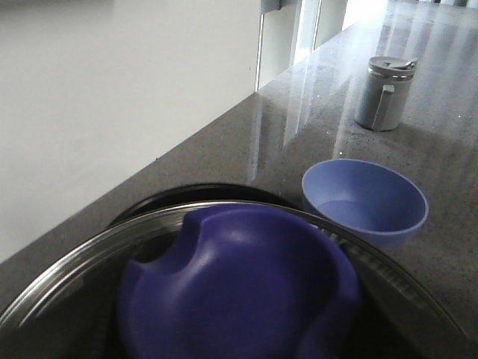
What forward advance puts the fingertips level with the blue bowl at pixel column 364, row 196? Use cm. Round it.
About 37 centimeters.
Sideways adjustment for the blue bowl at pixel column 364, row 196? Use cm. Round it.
Right 18 centimeters.
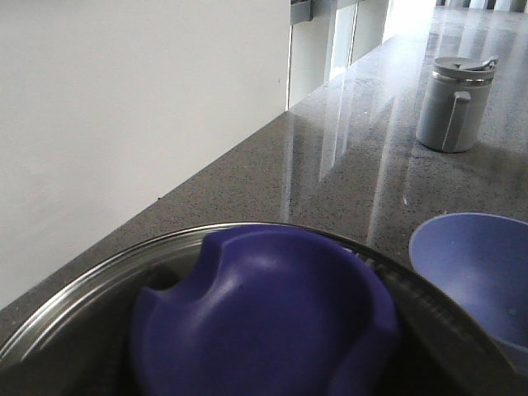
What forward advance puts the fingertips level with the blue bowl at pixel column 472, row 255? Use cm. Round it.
About 24 centimeters.
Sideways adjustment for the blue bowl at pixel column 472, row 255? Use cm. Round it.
Right 20 centimeters.
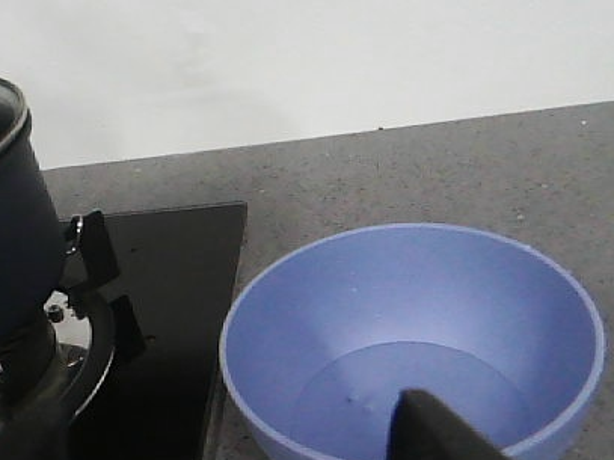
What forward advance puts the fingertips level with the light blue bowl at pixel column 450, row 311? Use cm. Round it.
About 24 centimeters.
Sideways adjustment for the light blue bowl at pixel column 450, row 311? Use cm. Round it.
Right 11 centimeters.
